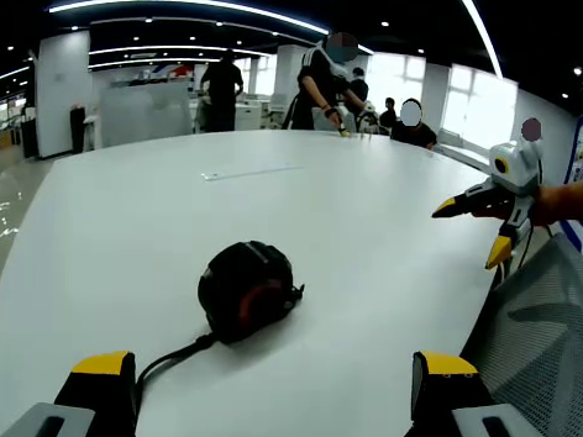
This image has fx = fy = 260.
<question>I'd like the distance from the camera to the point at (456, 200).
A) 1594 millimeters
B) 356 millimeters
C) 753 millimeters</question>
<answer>B)</answer>
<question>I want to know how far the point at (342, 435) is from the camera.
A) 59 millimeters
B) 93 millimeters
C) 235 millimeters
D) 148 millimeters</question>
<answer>D)</answer>
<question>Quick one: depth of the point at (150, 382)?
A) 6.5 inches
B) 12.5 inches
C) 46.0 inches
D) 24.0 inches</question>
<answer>A)</answer>
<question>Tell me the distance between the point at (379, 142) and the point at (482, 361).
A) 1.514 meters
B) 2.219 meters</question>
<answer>A)</answer>
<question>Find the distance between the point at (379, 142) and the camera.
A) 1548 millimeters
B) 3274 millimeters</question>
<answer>A)</answer>
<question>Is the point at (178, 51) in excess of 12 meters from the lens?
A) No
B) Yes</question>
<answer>A)</answer>
